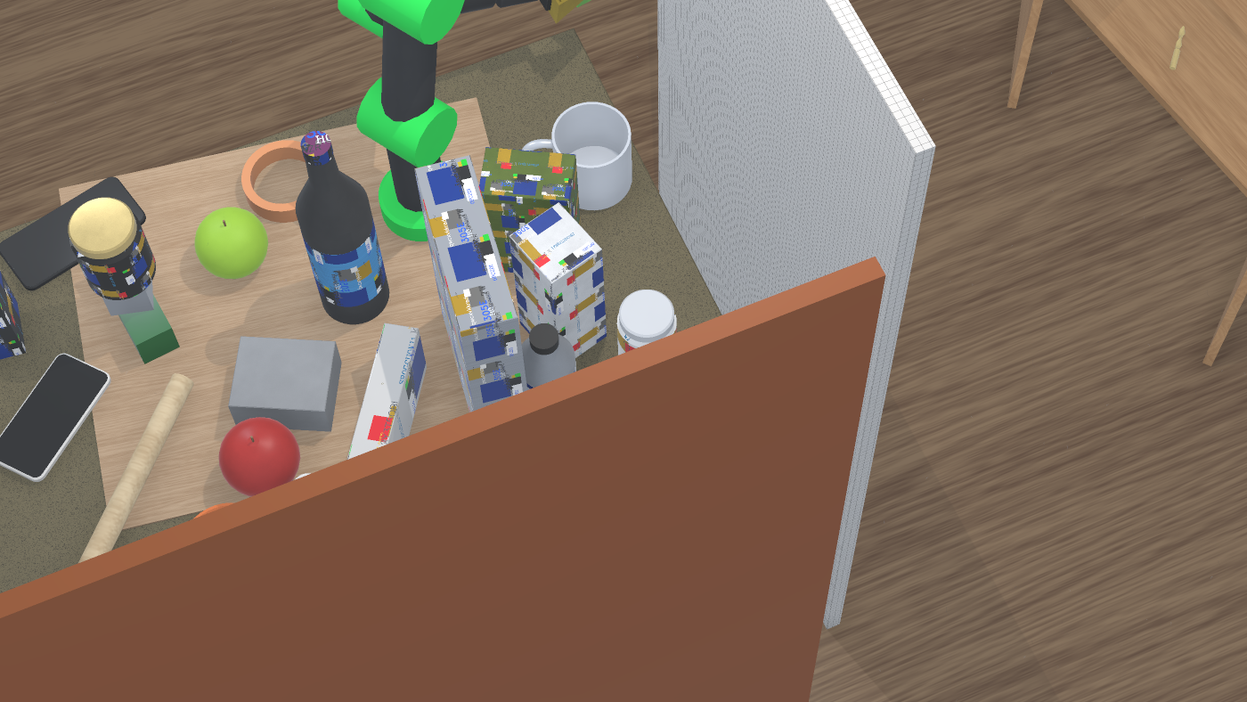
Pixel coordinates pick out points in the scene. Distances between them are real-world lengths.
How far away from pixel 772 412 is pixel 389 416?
1.537ft

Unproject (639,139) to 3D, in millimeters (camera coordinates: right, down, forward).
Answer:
(25, -335, 3342)

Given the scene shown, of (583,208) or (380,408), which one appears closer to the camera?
(380,408)

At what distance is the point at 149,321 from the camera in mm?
2290

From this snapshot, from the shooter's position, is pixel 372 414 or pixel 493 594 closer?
pixel 493 594

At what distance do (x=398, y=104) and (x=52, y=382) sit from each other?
495 millimetres

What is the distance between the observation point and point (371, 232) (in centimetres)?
221.8

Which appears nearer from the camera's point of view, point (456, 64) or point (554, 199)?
point (554, 199)

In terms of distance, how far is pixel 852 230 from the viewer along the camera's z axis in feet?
7.072

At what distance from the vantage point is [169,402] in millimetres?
2263

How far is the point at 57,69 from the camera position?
342.7cm

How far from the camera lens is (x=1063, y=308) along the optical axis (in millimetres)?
3183

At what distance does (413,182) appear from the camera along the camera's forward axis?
2.306 meters

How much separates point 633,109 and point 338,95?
47.6 cm

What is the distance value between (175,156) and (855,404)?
5.575 feet

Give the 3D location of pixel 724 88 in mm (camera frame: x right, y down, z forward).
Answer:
(116, -301, 2423)

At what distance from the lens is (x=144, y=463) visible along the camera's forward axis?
7.322ft
